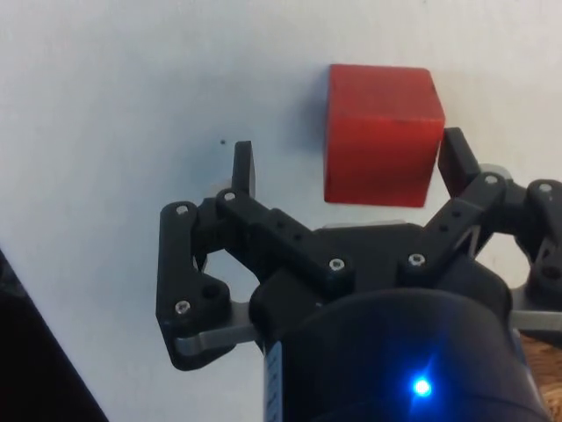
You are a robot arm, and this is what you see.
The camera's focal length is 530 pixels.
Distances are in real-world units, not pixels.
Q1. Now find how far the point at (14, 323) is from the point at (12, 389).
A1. Around 197mm

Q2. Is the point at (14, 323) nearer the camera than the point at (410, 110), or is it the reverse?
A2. The point at (410, 110)

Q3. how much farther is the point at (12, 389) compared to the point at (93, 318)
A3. Around 1048mm

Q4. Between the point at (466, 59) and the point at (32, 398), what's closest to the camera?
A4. The point at (466, 59)

